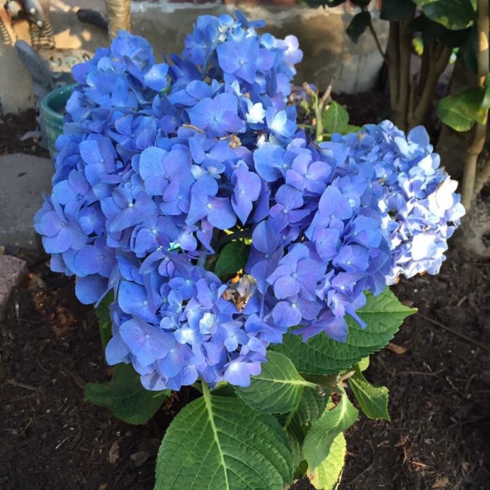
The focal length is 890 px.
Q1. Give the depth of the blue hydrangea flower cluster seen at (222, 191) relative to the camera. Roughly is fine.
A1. Roughly 27 inches.

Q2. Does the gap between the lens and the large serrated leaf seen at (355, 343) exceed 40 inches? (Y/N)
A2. N

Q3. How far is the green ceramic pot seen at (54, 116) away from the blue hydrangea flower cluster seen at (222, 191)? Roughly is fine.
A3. Best guess: 17 inches.

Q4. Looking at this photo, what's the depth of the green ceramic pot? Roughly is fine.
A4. Estimated at 42 inches.

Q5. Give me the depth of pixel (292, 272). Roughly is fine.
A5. Somewhere near 26 inches.

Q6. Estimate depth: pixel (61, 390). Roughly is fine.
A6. The camera is 38 inches from pixel (61, 390).

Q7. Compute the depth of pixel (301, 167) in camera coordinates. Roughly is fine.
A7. Its depth is about 27 inches.

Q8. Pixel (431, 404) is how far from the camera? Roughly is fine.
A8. Close to 39 inches.

